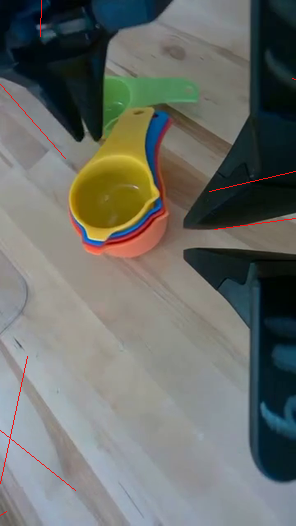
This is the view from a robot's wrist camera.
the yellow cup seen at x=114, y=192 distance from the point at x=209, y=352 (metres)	0.170
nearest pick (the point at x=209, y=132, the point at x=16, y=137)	point at x=209, y=132
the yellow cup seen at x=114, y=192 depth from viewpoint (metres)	0.254
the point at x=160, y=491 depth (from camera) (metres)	0.210
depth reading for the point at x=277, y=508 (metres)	0.193
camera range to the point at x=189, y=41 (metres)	0.331
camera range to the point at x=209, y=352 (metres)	0.231
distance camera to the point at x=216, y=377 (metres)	0.224
